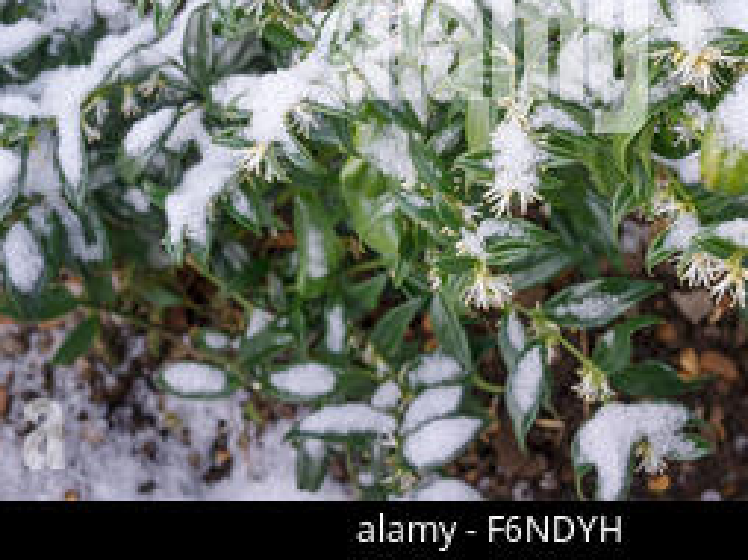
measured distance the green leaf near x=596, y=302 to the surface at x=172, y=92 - 24.9 cm
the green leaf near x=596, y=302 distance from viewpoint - 85.2 cm
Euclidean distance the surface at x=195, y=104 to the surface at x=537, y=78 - 23.9 cm
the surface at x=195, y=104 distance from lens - 84.2 cm
